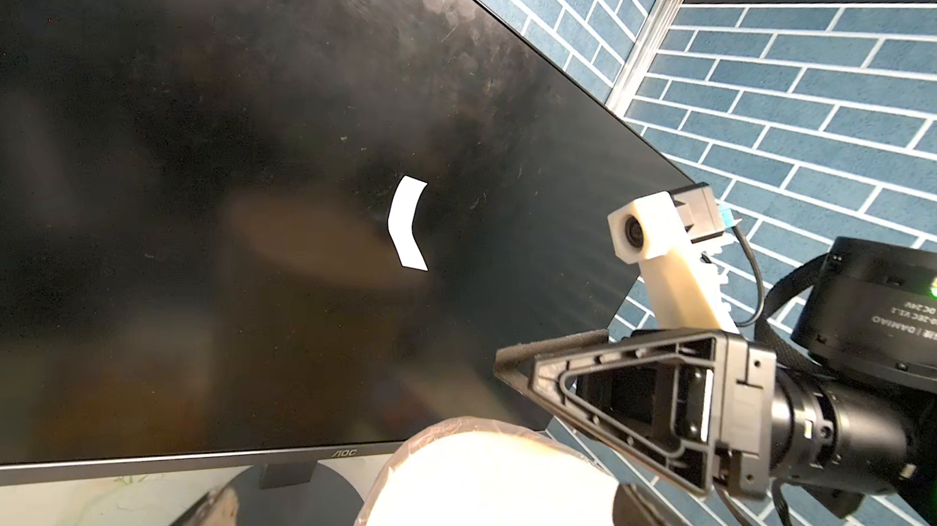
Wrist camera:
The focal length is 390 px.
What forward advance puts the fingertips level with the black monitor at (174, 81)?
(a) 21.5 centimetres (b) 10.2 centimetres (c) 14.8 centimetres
c

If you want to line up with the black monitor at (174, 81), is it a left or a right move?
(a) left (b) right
a

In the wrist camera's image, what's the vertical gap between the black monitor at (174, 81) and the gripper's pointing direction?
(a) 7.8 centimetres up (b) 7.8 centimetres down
a

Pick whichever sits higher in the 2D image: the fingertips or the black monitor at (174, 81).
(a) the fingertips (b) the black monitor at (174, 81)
b

